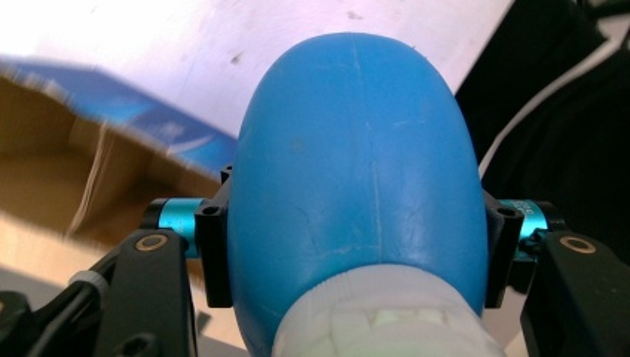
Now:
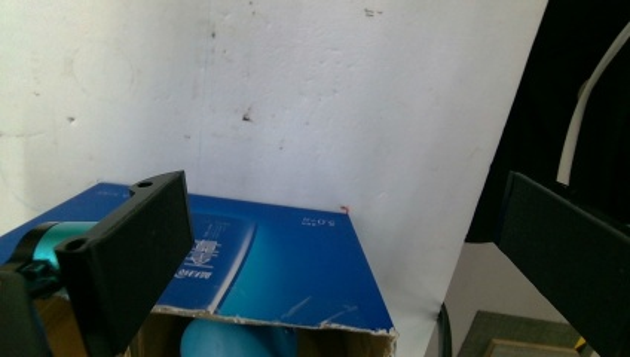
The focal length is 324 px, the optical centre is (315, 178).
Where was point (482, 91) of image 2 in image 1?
hidden
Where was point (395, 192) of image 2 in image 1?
hidden
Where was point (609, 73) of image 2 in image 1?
[513, 133]
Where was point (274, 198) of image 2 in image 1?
[235, 132]
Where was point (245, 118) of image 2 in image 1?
[234, 60]
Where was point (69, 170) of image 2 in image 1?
[74, 48]
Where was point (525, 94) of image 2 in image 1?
hidden
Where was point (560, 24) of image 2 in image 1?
[490, 86]
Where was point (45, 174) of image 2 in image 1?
[52, 45]
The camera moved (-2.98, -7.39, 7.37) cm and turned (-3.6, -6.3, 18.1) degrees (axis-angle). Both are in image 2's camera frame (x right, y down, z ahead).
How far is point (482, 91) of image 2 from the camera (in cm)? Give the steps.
In image 1: hidden, so can't triangulate
Depth by eye ~ 31.1 cm
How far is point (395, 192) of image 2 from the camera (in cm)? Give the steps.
In image 1: hidden, so can't triangulate
Depth by eye ~ 33.4 cm
